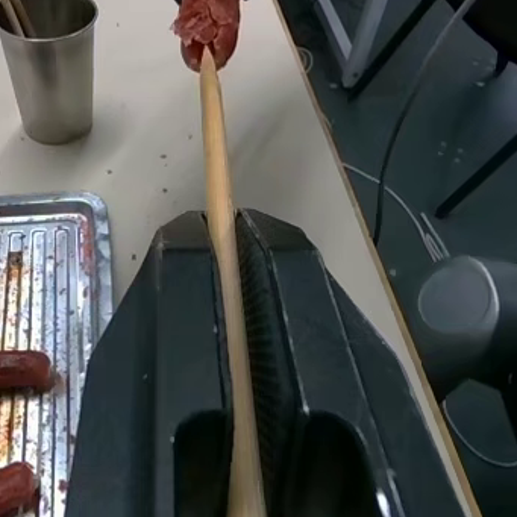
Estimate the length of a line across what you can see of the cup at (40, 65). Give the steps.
Actual size ~ 4.9 cm
Opposite edges: (8, 65), (93, 65)
Size in pixels = 93 - 8 = 85 px
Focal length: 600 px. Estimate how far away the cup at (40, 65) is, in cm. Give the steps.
Distance from the camera = focal length * actual size / size in pixels = 600 * 4.9 / 85 = 34.6 cm
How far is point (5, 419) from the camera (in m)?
0.256
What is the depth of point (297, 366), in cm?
6.2
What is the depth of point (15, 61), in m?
0.342
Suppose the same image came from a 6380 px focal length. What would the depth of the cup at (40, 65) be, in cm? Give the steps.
Distance from the camera = focal length * actual size / size in pixels = 6380 * 4.9 / 85 = 367.8 cm
